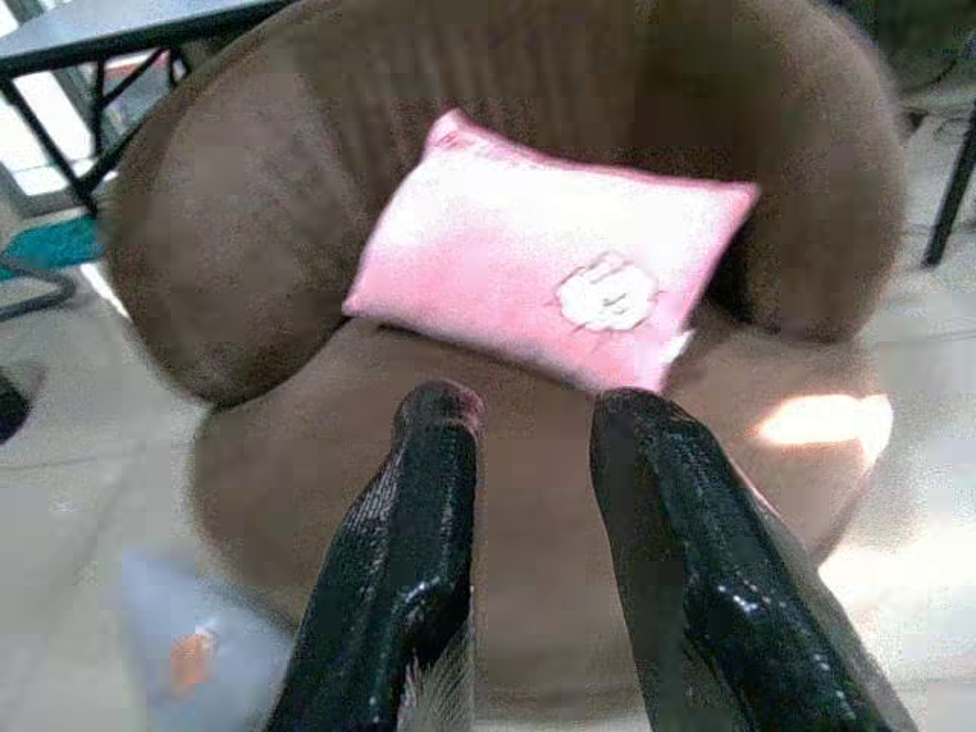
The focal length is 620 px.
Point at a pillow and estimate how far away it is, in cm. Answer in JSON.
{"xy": [565, 267], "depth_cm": 58.7}
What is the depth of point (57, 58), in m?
0.914
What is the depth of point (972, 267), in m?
1.136
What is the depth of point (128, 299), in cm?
65.5
